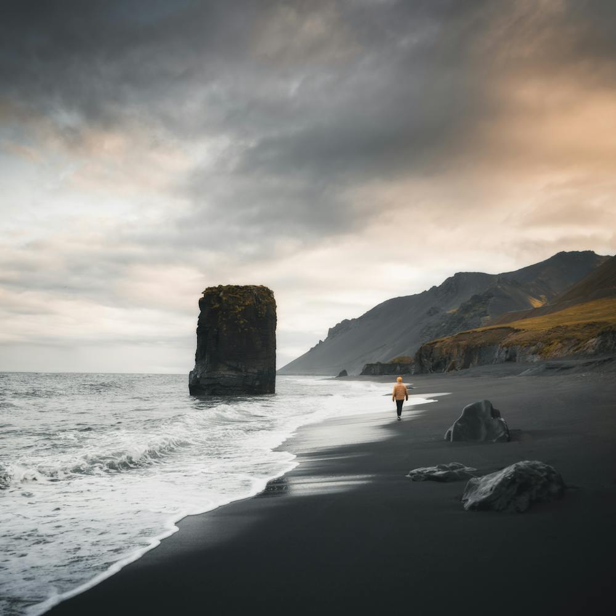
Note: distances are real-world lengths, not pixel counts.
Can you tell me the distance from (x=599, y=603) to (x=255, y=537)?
332cm

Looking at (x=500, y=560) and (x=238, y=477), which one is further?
(x=238, y=477)

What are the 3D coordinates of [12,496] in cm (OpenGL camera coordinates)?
(-530, -337, -785)

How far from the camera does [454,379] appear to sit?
54688 mm

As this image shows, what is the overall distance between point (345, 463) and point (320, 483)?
1.89 meters

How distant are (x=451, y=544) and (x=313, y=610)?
5.42 feet

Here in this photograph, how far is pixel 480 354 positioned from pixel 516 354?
15261 mm

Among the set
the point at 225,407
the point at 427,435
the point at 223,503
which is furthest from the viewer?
the point at 225,407

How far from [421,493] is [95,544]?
422 cm

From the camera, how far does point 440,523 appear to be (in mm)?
4844

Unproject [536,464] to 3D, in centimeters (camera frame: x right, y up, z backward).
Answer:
(281, -193, -540)

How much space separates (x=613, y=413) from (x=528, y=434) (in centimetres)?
295

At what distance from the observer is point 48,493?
7.99m

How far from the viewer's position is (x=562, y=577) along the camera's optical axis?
334cm

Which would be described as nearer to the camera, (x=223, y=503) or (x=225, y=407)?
(x=223, y=503)

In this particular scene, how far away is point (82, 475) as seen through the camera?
373 inches

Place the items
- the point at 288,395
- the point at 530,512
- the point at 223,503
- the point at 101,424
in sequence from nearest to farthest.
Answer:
the point at 530,512 < the point at 223,503 < the point at 101,424 < the point at 288,395

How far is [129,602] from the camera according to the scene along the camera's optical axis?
142 inches

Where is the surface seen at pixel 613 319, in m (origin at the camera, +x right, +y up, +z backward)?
(40.48, -1.51, -58.16)

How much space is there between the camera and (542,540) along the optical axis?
404 cm

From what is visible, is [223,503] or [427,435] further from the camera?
[427,435]

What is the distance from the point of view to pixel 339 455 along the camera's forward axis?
10.7 meters

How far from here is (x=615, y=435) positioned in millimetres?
8133
